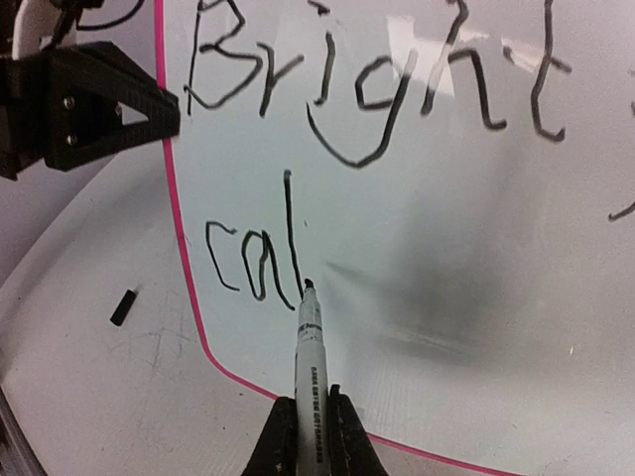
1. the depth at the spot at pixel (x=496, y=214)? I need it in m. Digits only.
0.11
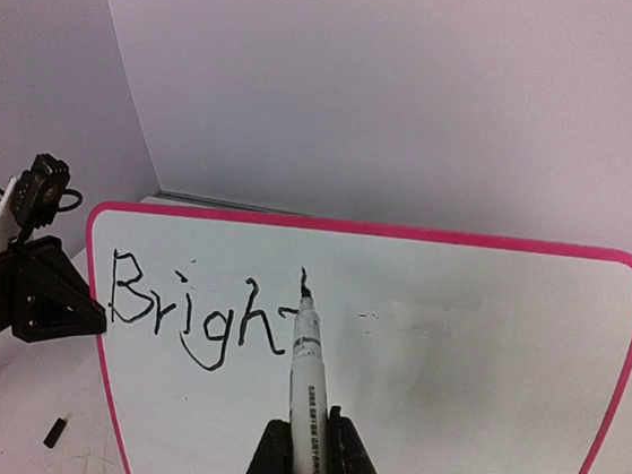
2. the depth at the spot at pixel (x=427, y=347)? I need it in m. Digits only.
0.18
